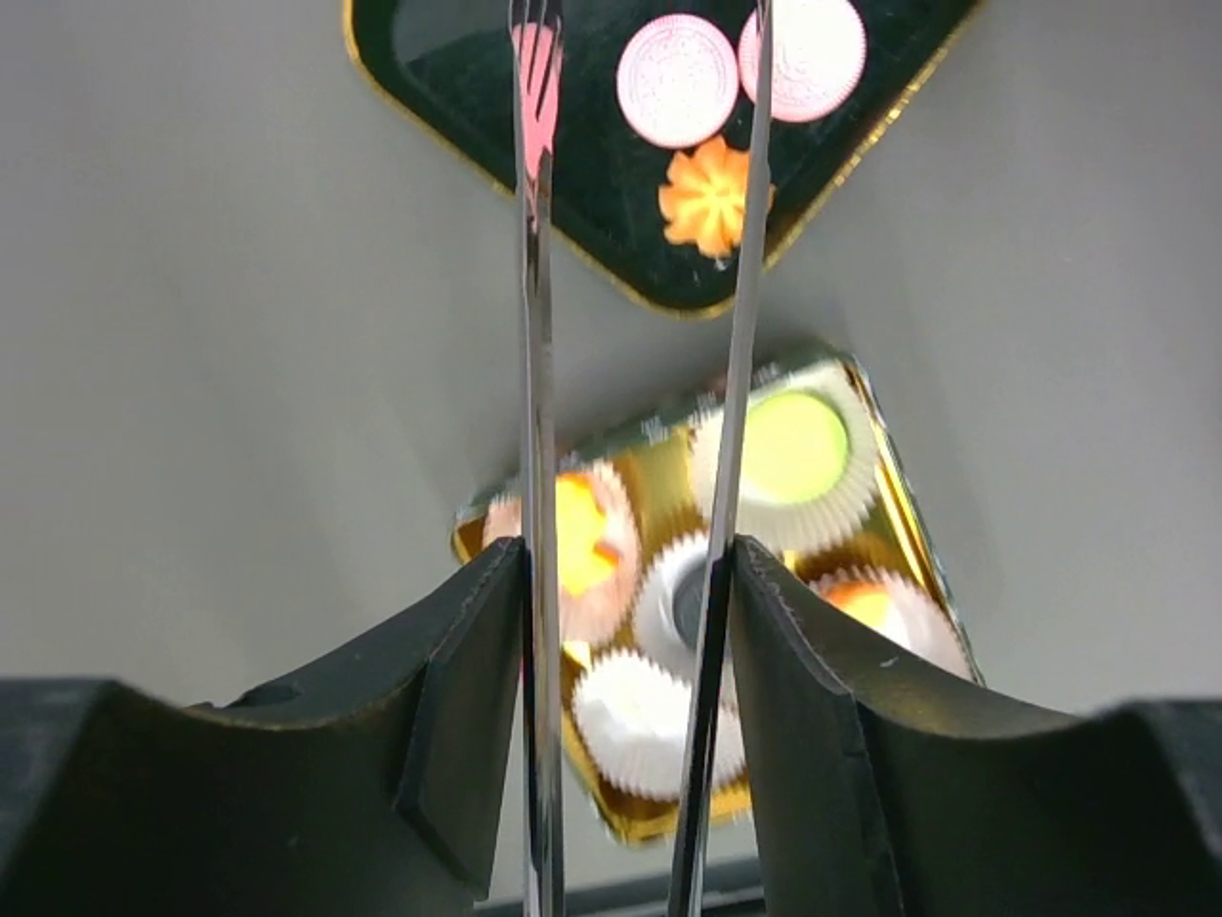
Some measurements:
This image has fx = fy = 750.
Is the orange flower cookie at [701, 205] too wide for the jaws at an opening of 70 mm?
No
To place the gold-lined tin at [646, 449] at the orange flower cookie, would a person move it down or up in the picture?
Up
